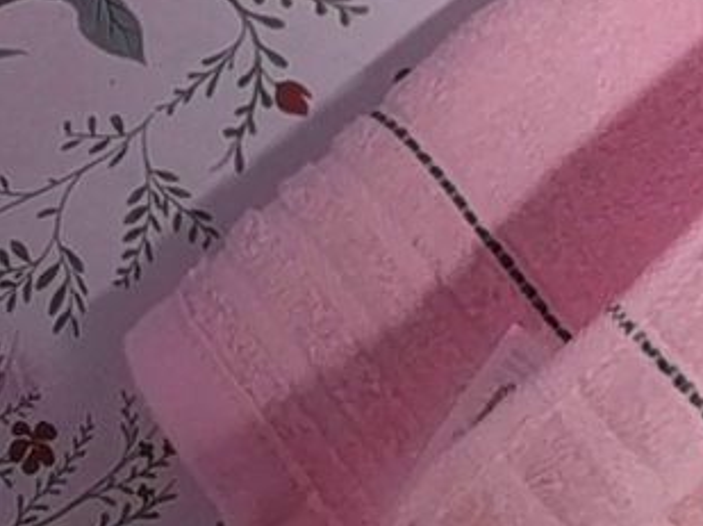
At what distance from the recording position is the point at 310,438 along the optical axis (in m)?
0.158

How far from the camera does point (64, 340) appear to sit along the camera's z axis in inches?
7.20

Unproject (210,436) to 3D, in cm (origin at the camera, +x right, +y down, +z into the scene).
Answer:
(-3.0, 3.8, 16.4)

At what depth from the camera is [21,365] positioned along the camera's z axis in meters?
0.184

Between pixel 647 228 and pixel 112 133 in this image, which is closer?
pixel 647 228

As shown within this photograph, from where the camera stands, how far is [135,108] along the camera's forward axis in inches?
7.49

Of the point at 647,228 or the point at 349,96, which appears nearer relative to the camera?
the point at 647,228

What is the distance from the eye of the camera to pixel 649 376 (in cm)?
14.7

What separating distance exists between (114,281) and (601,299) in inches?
4.45

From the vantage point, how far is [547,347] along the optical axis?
0.160 m

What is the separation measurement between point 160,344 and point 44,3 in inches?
4.21

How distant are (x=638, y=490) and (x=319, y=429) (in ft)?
0.216

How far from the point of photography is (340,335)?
163 millimetres

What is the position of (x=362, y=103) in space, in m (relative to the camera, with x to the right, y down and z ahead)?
(0.003, -0.037, 0.180)

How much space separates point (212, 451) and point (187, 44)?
10.1cm

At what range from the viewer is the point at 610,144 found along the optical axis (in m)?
0.162

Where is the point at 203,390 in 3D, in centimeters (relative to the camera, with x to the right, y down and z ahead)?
(-3.2, 2.8, 16.5)

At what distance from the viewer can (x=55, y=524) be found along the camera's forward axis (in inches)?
6.91

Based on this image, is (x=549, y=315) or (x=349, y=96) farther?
(x=349, y=96)

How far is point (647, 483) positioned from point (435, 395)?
0.047 meters
